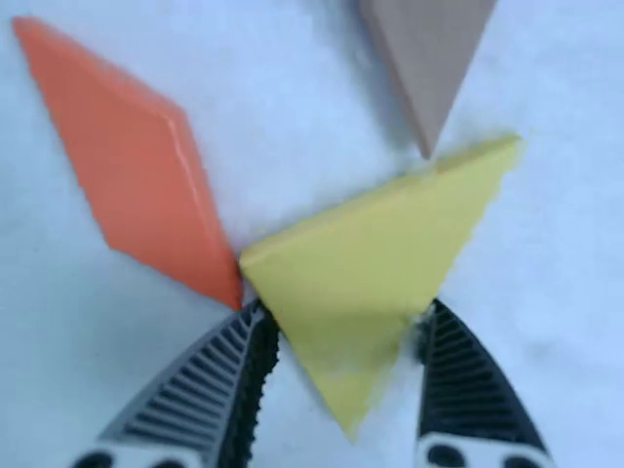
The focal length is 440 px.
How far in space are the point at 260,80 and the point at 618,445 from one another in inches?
6.32

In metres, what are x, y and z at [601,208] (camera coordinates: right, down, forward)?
(0.071, -0.007, 0.108)

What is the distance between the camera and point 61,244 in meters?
0.107

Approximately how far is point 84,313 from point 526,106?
0.389ft

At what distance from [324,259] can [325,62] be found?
0.044 m

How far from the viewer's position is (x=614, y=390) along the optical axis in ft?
0.435

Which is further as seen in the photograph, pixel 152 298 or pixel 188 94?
pixel 152 298

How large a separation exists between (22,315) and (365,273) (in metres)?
0.089

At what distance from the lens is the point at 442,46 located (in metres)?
0.081

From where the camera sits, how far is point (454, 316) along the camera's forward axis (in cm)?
10.8

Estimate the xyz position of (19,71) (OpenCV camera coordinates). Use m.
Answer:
(-0.060, -0.034, 0.090)

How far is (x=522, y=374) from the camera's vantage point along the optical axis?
0.431 ft

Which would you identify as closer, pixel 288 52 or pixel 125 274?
pixel 288 52

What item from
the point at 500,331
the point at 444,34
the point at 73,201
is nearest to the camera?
the point at 444,34

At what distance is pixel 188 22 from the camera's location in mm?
88

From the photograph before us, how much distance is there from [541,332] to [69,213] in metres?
0.128

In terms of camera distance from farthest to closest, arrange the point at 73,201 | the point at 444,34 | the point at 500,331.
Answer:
the point at 500,331 → the point at 73,201 → the point at 444,34

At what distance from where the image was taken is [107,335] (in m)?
0.119

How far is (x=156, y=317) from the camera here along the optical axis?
117 mm

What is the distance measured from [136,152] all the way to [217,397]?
53 mm

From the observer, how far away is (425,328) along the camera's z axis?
0.383ft

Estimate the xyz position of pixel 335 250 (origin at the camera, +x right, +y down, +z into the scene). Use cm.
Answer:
(0.6, 0.3, 10.4)

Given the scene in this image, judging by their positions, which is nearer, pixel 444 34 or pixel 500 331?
pixel 444 34
